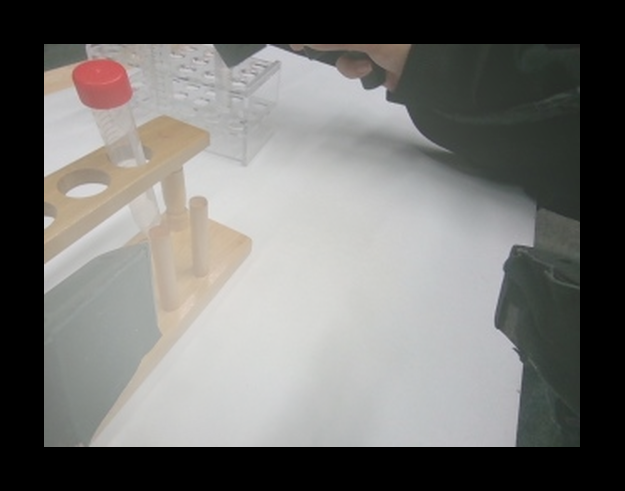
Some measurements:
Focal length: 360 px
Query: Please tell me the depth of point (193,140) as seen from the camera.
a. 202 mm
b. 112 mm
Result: a. 202 mm
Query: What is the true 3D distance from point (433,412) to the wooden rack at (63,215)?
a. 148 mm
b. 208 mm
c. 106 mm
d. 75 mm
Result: b. 208 mm
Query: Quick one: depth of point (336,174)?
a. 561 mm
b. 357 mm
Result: b. 357 mm
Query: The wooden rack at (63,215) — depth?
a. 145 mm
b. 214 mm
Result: a. 145 mm
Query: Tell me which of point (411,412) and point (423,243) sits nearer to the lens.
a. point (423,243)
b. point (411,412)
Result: b. point (411,412)
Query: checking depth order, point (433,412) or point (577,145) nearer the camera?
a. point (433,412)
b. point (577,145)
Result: a. point (433,412)
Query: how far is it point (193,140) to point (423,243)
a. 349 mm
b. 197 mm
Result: b. 197 mm
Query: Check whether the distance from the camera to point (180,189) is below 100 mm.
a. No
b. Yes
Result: a. No
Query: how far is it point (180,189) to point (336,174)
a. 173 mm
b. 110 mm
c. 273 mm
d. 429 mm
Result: a. 173 mm
